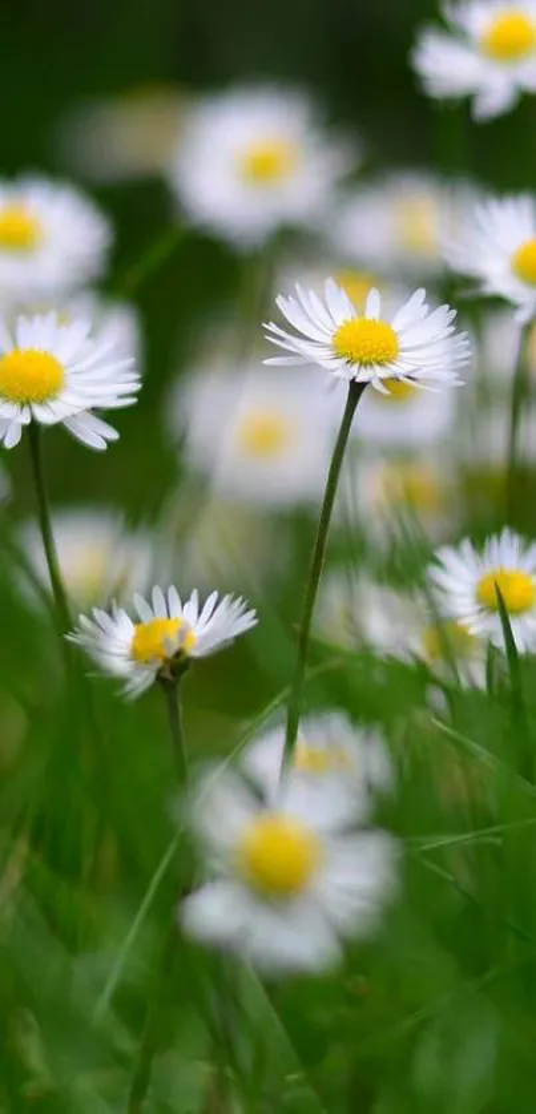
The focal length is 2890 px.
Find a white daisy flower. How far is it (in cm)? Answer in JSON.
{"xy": [283, 879], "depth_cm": 29.5}
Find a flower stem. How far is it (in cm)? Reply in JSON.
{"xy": [318, 568], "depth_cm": 33.1}
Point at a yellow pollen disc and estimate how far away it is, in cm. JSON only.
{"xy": [278, 855], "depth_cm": 29.6}
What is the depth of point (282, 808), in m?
0.302
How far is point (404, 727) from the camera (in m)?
0.399
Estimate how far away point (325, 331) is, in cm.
35.2
